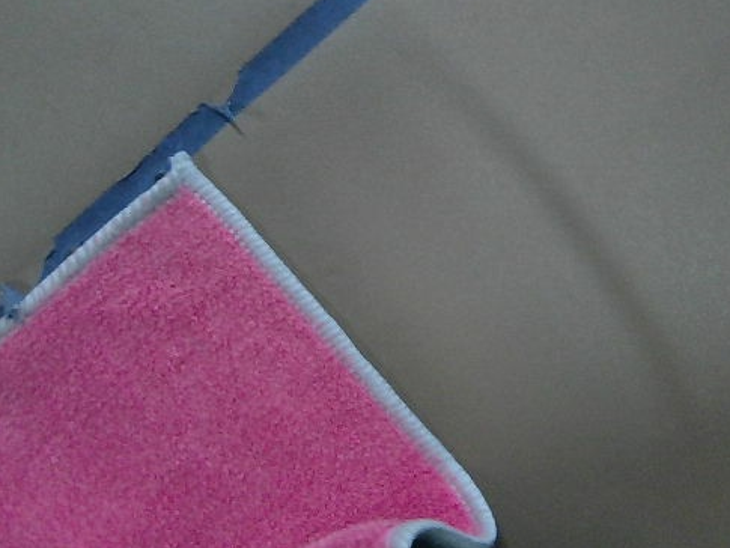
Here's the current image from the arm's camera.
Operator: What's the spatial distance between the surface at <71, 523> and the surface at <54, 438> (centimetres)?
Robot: About 2.9 cm
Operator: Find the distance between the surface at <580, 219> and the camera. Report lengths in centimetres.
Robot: About 21.1 cm
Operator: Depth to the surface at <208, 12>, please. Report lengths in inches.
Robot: About 8.2 in
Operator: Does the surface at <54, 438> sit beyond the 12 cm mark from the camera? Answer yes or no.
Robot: Yes
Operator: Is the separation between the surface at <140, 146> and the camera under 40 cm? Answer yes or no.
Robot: Yes
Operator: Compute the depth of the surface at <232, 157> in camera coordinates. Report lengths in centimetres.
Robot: About 21.4 cm
